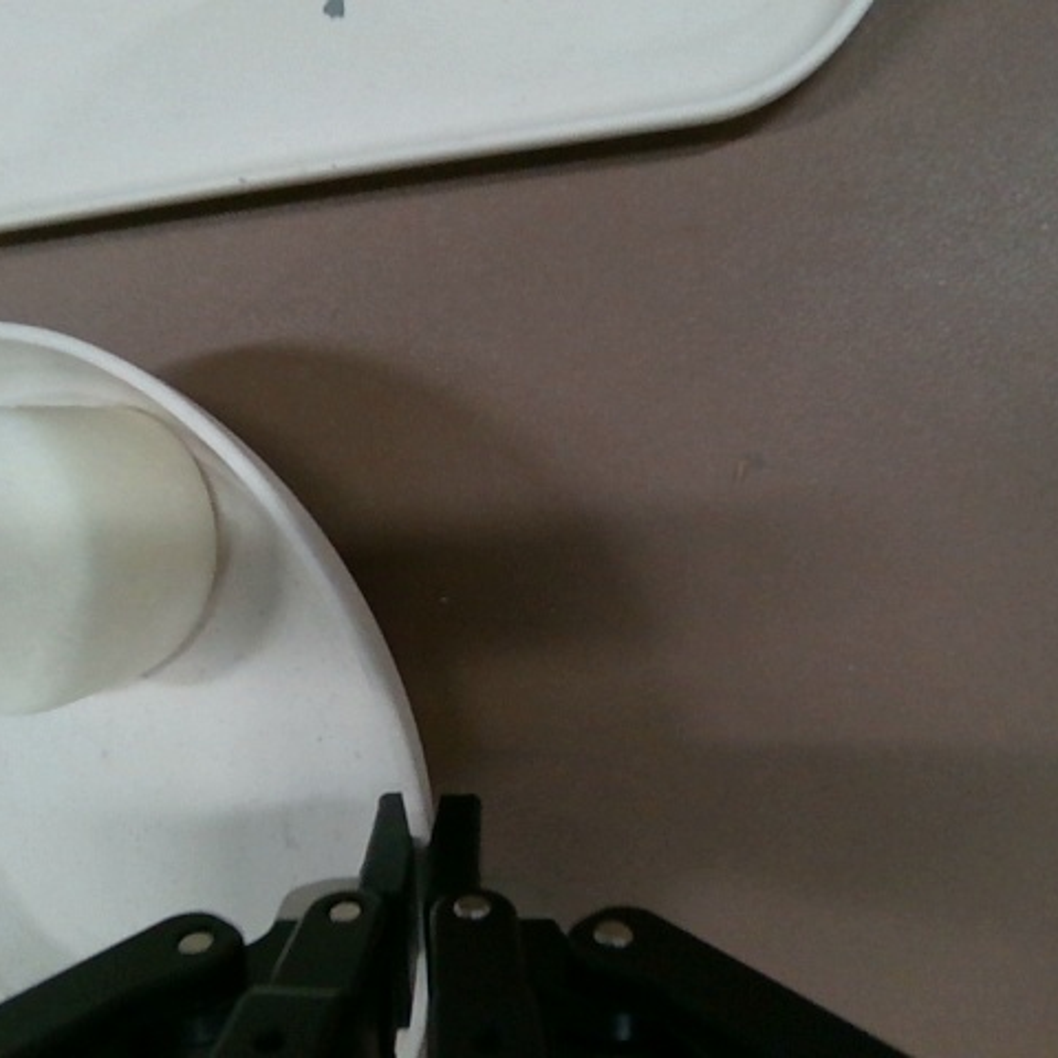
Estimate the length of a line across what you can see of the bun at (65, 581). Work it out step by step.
Physical span ≈ 6.0 cm
Edges: (61, 405), (69, 700)
Span in the image = √((69 − 61)² + (700 − 405)²) = 295 px
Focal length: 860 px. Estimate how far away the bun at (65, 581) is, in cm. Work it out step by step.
Depth = focal length × physical span ÷ span in the image = 860 × 6.0 ÷ 295 = 17.5 cm
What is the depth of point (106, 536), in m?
0.166
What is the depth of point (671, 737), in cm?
18.8
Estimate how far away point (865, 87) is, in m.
0.161
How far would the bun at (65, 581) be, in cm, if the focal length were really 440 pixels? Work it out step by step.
Depth = focal length × physical span ÷ span in the image = 440 × 6.0 ÷ 295 = 8.9 cm
